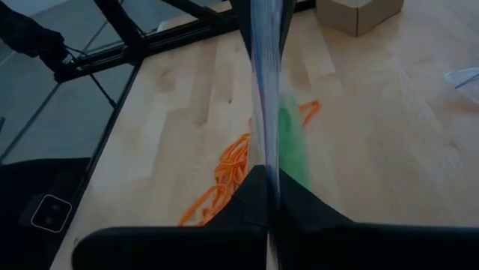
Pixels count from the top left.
Q: What's the move from fingertips to the small cardboard box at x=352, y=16, per gripper axis?
A: Roughly 6.8in right, 4.0in up and 13.6in forward.
